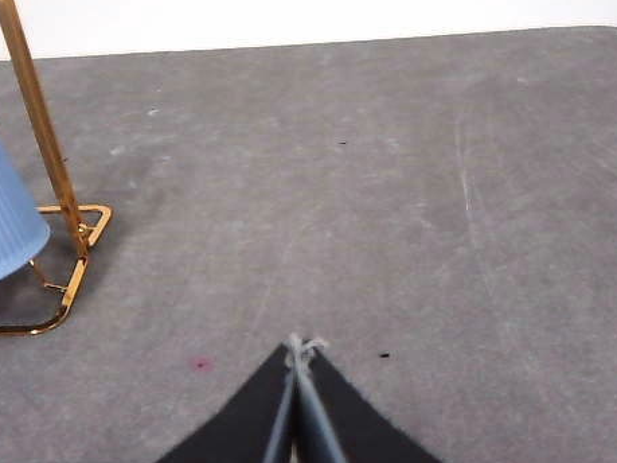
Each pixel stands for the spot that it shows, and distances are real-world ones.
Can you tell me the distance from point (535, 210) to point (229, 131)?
0.260m

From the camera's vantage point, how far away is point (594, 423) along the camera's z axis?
25.6cm

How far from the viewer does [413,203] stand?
41.0 centimetres

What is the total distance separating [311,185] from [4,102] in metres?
0.354

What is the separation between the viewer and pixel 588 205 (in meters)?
0.399

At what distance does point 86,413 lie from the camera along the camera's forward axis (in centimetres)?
26.9

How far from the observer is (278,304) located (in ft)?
1.071

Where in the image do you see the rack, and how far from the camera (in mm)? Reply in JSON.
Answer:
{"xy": [31, 67], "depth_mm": 310}

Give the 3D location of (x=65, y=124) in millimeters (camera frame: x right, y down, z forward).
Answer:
(-218, -96, 546)

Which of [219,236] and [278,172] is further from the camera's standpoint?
[278,172]

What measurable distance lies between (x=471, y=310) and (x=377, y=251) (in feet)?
0.234

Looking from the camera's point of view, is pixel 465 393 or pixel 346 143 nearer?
pixel 465 393

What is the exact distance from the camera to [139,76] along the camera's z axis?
0.650 meters

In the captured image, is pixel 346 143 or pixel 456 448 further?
pixel 346 143

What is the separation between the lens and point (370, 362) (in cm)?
28.8

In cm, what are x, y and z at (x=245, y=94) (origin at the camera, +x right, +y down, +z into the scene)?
(-6.2, -13.3, 59.2)

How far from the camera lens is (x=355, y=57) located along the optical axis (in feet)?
2.223

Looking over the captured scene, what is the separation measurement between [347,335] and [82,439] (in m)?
0.130
